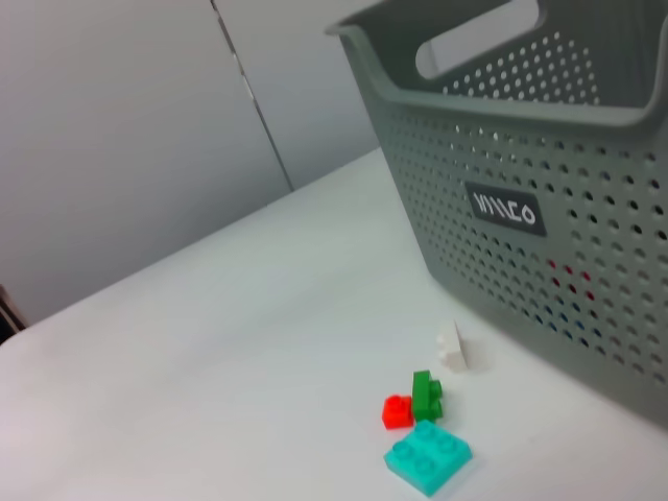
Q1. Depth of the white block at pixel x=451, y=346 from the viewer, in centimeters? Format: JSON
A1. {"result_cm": 37.1}

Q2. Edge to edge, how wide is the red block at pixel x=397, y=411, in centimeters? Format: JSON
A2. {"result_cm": 1.6}

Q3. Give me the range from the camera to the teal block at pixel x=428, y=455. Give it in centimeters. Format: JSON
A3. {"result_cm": 31.1}

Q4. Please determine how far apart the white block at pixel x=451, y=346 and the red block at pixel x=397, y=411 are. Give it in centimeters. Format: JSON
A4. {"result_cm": 5.3}

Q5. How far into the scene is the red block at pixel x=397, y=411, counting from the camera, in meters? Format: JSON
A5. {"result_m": 0.345}

